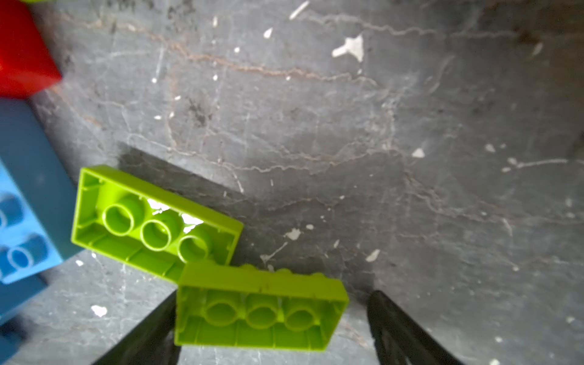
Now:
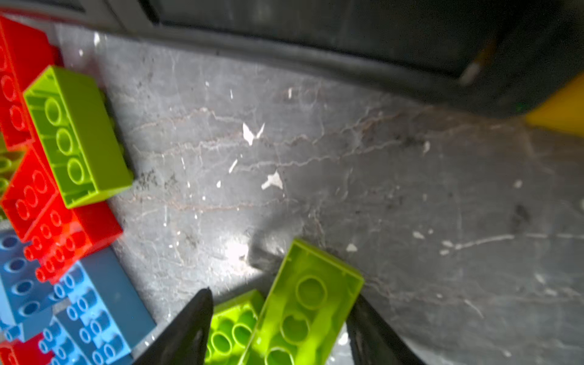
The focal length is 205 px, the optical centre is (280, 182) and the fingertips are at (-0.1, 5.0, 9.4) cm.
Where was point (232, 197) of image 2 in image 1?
[284, 58]
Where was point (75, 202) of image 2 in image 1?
out of view
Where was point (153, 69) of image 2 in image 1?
out of view
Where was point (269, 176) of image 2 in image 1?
[348, 40]
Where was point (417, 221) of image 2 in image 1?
[495, 133]
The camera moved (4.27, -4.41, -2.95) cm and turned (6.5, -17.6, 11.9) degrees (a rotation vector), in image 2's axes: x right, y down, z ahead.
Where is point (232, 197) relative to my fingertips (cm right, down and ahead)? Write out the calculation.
In image 1: (284, 58)
Lens distortion: small
Corrected for the turn = (284, 58) rotated by (-6.5, 17.6, -11.9) degrees = (323, 80)
Shift in y = 80 - 197 = -117 px
Pixels from centre = 80 - 182 = -102 px
Depth = (focal length * move down - pixels from centre * move ahead) / shift = (205 * (-4.41) - (-102) * (-2.95)) / (-117) = (-904.05 - 300.9) / (-117) = -1204.95 / (-117) = 10.3 cm
Right of the camera = (x - centre x) * depth / focal length = (232 - 280) * 10.3 / 205 = -2.4 cm
Down from the camera = (y - centre y) * depth / focal length = (197 - 182) * 10.3 / 205 = 0.8 cm
From the fingertips = (right, down, depth) - fingertips = (-2.4, 0.8, 10.3) - (-0.1, 5.0, 9.4) = (-2.3, -4.2, 0.9) cm
Between the fingers? no
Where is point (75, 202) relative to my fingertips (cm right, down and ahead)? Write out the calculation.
In image 1: out of view, so can't triangulate
Depth: about 11.3 cm
Right of the camera = (x - centre x) * depth / focal length = (75 - 280) * 11.3 / 205 = -11.3 cm
Down from the camera = (y - centre y) * depth / focal length = (202 - 182) * 11.3 / 205 = 1.1 cm
From the fingertips = (right, down, depth) - fingertips = (-11.3, 1.1, 11.3) - (-0.1, 5.0, 9.4) = (-11.2, -3.9, 1.9) cm
Between the fingers? no
